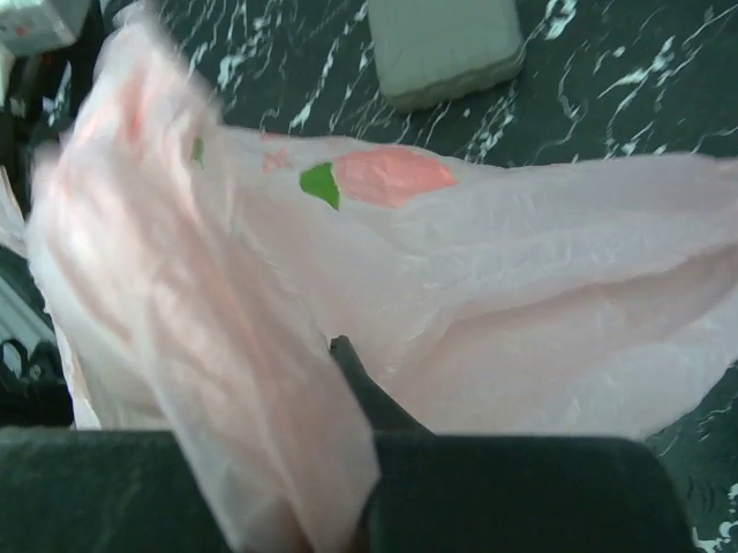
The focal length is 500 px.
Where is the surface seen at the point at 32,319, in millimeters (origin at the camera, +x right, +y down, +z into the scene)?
(-442, 57, 623)

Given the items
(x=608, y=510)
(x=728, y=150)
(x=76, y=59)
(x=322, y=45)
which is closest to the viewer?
(x=608, y=510)

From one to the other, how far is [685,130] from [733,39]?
75 millimetres

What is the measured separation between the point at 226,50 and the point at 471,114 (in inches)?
11.96

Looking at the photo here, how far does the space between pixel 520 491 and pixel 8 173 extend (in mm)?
344

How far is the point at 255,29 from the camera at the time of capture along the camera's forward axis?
1.832 feet

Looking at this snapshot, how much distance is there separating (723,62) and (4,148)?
0.498m

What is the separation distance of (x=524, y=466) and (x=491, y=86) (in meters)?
0.465

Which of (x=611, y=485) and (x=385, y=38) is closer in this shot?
(x=611, y=485)

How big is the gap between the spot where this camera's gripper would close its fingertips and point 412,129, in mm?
364

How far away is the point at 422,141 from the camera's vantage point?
0.466 m

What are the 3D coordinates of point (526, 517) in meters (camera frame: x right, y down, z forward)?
(0.010, 0.015, 0.032)

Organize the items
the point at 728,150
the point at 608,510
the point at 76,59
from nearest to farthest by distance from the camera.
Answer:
the point at 608,510
the point at 76,59
the point at 728,150

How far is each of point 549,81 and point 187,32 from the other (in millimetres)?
429

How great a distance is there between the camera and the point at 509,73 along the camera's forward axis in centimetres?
42.8

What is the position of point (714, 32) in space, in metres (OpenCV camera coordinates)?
(0.262, -0.185, 0.397)

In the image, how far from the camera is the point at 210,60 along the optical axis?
1.889 feet

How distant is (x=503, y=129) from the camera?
0.442m

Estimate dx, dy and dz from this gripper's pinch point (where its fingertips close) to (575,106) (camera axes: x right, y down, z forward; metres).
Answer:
(0.188, -0.159, 0.276)

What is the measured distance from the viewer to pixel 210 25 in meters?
0.584

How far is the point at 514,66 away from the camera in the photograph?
1.380 feet

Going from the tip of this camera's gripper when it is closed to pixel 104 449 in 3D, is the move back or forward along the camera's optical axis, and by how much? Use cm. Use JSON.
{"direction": "back", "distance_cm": 11.5}

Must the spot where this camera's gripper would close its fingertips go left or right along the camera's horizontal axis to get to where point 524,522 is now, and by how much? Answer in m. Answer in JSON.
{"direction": "right", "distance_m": 0.028}

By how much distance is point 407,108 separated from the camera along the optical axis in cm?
45.8

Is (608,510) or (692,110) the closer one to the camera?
(608,510)

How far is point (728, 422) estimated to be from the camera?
1.164 feet

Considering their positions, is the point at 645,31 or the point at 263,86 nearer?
the point at 645,31
